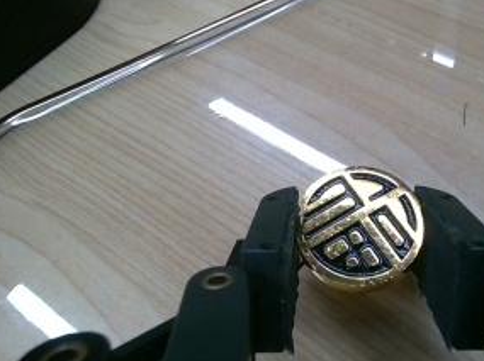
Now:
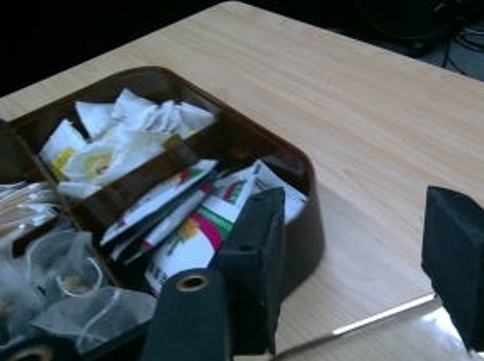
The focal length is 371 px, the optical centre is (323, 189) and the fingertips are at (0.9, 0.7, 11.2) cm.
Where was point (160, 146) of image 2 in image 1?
out of view
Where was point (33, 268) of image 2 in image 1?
out of view
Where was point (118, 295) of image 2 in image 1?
out of view
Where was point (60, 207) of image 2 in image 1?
out of view
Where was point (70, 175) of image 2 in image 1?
out of view
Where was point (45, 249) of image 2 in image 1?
out of view
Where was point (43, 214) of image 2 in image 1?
out of view
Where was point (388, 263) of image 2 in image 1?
[183, 3]
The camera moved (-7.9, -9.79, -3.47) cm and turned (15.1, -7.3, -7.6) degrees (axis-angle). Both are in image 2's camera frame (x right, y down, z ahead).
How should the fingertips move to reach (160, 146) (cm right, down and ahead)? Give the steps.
Same point in image 1: out of view, so can't triangulate
Depth ≈ 27.0 cm
Right of the camera ≈ -12.0 cm
Down from the camera ≈ -3.2 cm
Offset = (right, down, depth) − fingertips = (-12.0, -3.2, 27.0) − (0.9, 0.7, 11.2) = (-12.9, -3.9, 15.8) cm
Between the fingers? no
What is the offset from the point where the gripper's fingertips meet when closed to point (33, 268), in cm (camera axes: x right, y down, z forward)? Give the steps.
Same point in image 1: out of view, so can't triangulate
Depth ≈ 20.2 cm
Right of the camera ≈ -16.0 cm
Down from the camera ≈ 4.4 cm
Offset = (right, down, depth) − fingertips = (-16.0, 4.4, 20.2) − (0.9, 0.7, 11.2) = (-16.9, 3.7, 9.0) cm
Between the fingers? no
